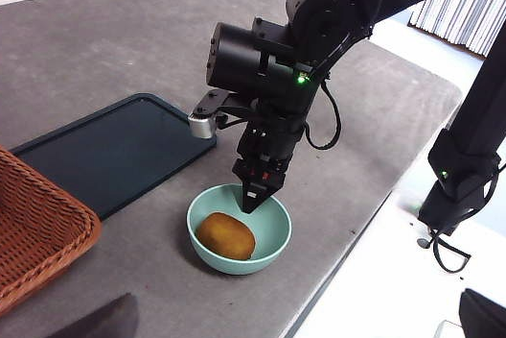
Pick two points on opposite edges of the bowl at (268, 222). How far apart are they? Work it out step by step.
Actual span ≈ 11.9 cm
Opposite edges: (188, 229), (290, 229)
Span in the image = 290 - 188 = 102 px
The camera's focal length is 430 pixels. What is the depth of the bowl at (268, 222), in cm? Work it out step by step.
Distance from the camera = focal length · actual span / span in the image = 430 · 11.9 / 102 = 50.2 cm
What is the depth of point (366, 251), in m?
0.589
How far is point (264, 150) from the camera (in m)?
0.469
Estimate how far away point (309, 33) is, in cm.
38.2
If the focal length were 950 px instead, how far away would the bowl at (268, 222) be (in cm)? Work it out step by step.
Distance from the camera = focal length · actual span / span in the image = 950 · 11.9 / 102 = 110.8 cm
